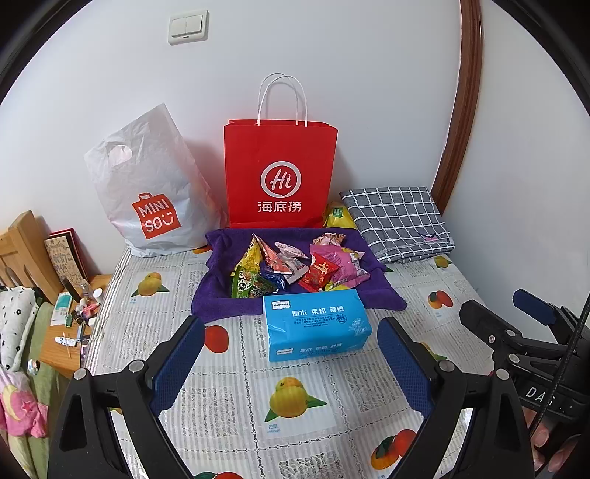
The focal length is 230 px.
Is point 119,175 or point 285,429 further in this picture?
point 119,175

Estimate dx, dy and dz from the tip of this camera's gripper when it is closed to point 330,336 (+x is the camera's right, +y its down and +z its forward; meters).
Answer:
(0.056, 0.077, 0.167)

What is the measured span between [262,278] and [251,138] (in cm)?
26.0

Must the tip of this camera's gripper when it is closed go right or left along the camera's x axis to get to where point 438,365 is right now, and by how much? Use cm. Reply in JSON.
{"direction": "right", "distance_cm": 5.7}

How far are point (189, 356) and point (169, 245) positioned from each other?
43.6cm

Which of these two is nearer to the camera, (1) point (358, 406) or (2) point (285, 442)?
(2) point (285, 442)

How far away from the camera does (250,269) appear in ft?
1.37

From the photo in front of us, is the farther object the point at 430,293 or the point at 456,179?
the point at 456,179

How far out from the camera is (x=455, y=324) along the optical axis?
0.38 metres

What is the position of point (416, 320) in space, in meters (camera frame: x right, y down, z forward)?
(0.248, 0.126, 0.386)

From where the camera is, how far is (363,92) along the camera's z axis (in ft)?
1.44

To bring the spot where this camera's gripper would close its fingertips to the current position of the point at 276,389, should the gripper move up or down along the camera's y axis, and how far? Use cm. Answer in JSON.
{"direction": "down", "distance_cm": 15.3}

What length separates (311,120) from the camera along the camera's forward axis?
47.9 centimetres

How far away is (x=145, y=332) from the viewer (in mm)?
318

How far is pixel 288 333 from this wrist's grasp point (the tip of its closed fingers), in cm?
17.7

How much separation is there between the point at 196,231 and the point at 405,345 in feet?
1.51

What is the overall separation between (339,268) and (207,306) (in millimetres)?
242

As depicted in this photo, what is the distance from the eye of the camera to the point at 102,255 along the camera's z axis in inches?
22.43

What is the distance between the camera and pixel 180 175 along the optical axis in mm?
363

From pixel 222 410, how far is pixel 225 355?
8.9cm

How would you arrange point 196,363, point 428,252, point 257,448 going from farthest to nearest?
point 428,252 > point 196,363 > point 257,448

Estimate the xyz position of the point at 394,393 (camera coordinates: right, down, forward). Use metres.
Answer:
(0.158, 0.209, 0.272)

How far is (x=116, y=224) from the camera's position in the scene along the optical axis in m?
0.39

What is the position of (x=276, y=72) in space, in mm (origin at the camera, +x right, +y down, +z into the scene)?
(-32, -409, 382)

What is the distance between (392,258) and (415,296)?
4.10 inches

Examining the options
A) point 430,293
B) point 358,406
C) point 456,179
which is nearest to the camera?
point 358,406

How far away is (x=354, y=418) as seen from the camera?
9.64 inches
